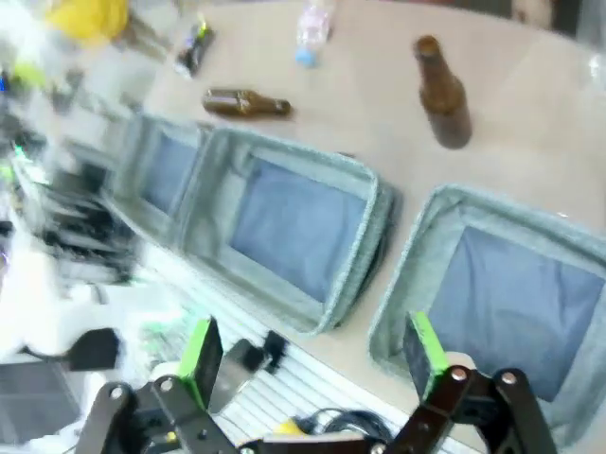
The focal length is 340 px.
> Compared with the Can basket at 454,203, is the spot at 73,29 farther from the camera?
yep
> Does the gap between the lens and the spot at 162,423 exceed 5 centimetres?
yep
